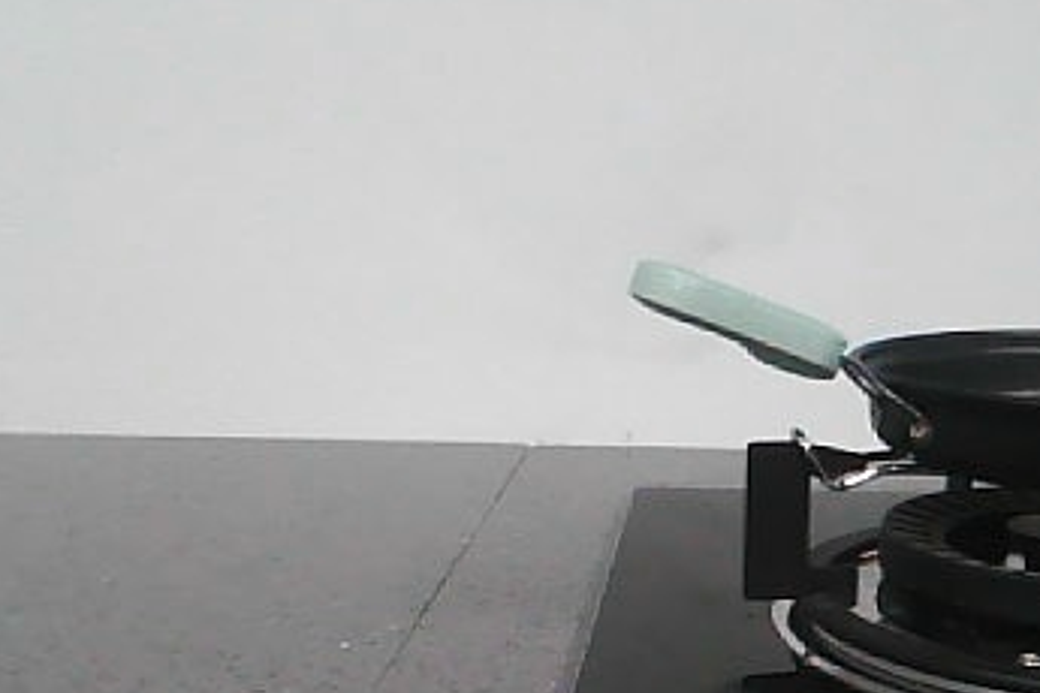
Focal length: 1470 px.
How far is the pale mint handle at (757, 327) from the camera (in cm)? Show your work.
Real size ≈ 6.4 cm
Edge pixels: (635, 278), (839, 360)
Apparent size = sqrt((839 - 635)^2 + (360 - 278)^2) = 220 px
Distance from the camera = focal length * real size / apparent size = 1470 * 6.4 / 220 = 42.8 cm
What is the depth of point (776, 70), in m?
0.687
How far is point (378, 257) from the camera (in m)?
0.718
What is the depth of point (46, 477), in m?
0.677
